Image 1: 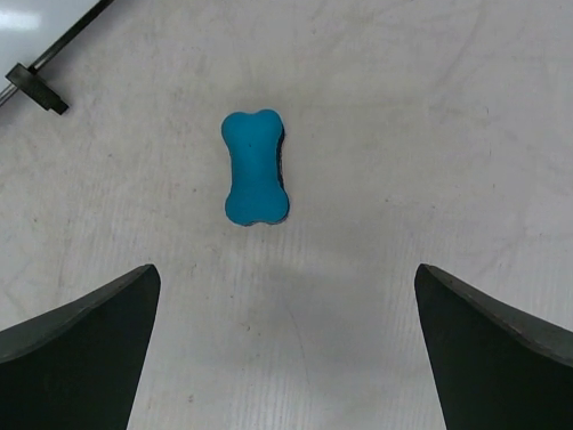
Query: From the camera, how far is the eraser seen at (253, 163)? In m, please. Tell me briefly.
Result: I'd say 0.28 m.
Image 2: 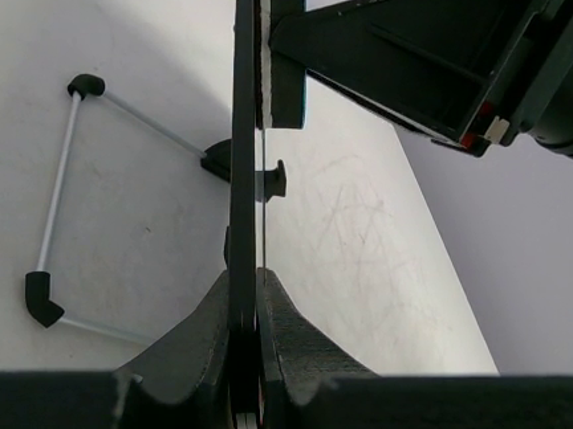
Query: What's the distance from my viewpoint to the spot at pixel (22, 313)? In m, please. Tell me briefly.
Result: I'd say 0.22 m.
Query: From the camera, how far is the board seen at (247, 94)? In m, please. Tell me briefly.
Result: Somewhere near 0.14 m.
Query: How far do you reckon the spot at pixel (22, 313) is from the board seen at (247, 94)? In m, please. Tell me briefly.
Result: That's roughly 0.16 m.
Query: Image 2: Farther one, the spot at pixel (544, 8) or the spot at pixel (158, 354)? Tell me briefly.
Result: The spot at pixel (544, 8) is more distant.
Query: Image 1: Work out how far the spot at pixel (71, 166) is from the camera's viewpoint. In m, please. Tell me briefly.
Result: Approximately 0.32 m.
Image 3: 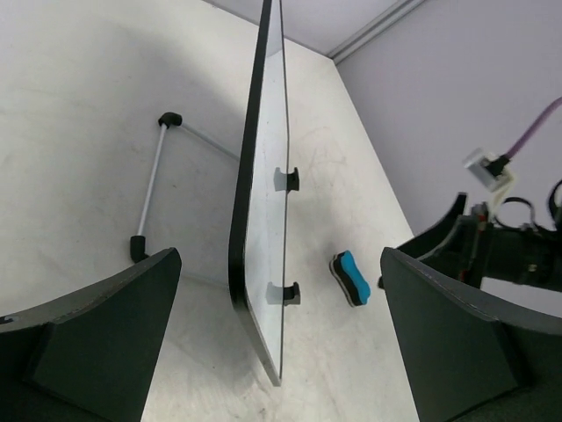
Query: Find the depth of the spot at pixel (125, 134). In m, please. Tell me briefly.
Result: It's 0.29 m away.
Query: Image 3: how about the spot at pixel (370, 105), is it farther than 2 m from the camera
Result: no
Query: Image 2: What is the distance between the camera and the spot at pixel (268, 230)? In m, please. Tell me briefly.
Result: Close to 0.42 m.
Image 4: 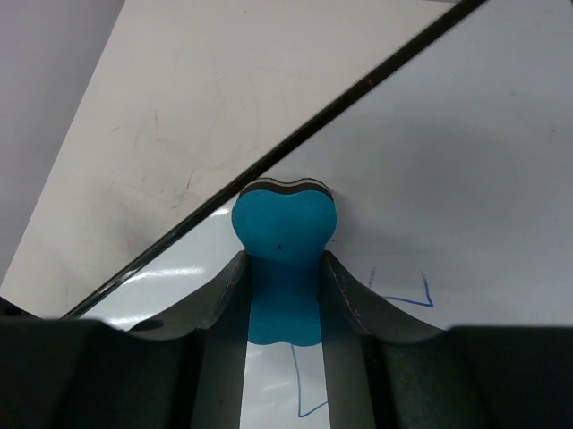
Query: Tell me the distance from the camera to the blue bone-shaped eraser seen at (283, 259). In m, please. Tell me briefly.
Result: Close to 0.14 m.
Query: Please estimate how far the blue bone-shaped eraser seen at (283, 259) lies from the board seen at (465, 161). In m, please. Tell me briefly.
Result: roughly 0.08 m
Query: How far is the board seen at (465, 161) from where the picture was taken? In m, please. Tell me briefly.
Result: Looks like 0.13 m.
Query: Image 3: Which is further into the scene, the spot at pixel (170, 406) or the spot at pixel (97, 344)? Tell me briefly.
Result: The spot at pixel (170, 406), by depth.
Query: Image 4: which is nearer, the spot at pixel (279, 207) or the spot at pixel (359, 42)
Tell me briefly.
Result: It looks like the spot at pixel (279, 207) is nearer.
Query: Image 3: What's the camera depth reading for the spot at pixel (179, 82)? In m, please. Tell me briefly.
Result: 0.37 m or so.
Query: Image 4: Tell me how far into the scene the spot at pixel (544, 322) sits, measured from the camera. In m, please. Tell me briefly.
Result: Roughly 0.16 m from the viewpoint.
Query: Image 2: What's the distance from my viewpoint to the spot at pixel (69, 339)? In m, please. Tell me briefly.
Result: Maybe 0.24 m.
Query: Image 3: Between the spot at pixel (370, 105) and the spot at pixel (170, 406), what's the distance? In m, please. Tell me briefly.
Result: About 0.77 m apart.
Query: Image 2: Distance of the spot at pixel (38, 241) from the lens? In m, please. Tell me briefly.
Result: 0.24 m.
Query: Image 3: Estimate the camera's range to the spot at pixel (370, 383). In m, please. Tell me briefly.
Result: I'd estimate 0.42 m.
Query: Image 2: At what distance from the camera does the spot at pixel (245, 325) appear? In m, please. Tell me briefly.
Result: It's about 0.10 m away.
